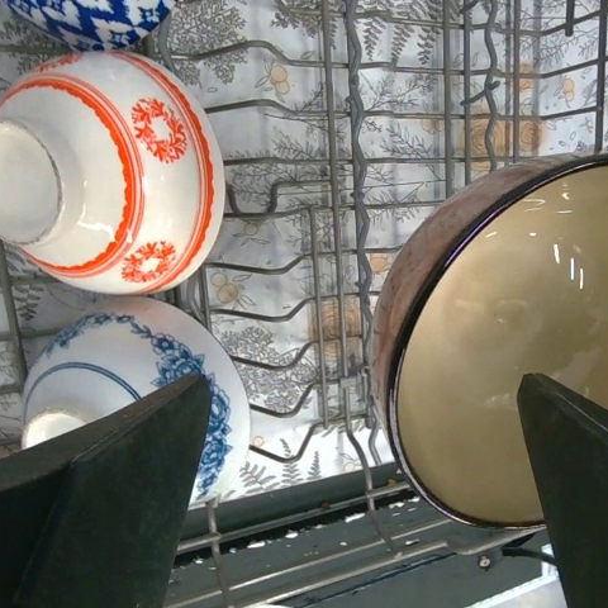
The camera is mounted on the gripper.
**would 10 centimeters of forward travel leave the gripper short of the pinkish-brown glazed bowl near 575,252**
nope

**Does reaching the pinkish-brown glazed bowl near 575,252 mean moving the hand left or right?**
right

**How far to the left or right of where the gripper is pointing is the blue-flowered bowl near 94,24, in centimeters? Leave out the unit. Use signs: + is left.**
+11.6

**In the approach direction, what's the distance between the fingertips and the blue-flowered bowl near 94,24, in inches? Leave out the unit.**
6.2

